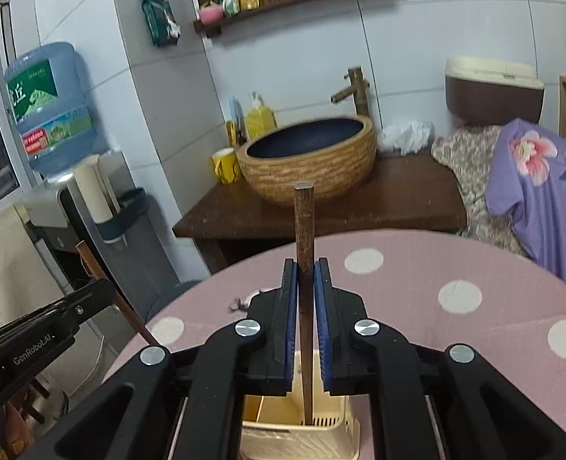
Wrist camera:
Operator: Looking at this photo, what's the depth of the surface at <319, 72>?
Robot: 93.3 centimetres
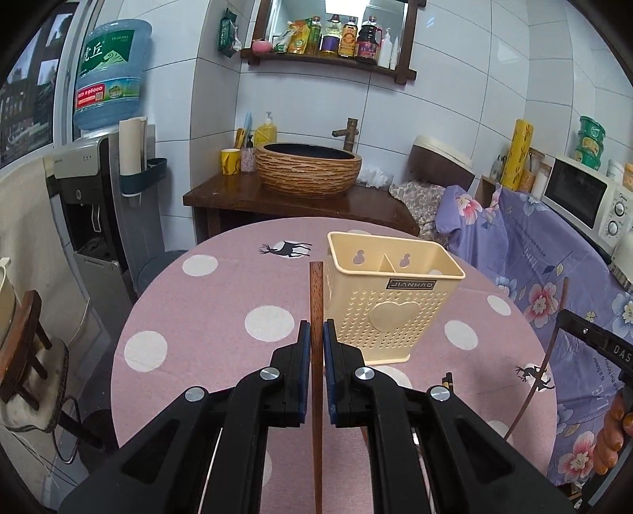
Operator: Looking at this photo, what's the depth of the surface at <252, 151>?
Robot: 91.1 centimetres
